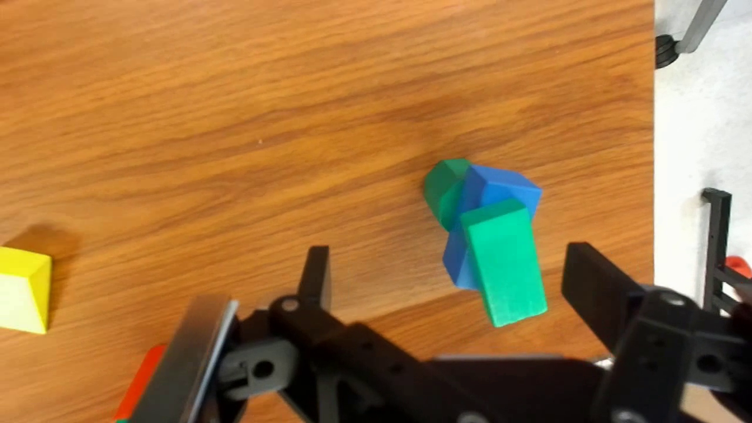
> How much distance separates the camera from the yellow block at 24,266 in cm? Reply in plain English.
It's about 25.4 centimeters away.
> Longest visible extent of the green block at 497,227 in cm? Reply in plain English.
Roughly 6.0 centimeters.
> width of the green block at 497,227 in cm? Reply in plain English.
roughly 3.1 centimeters
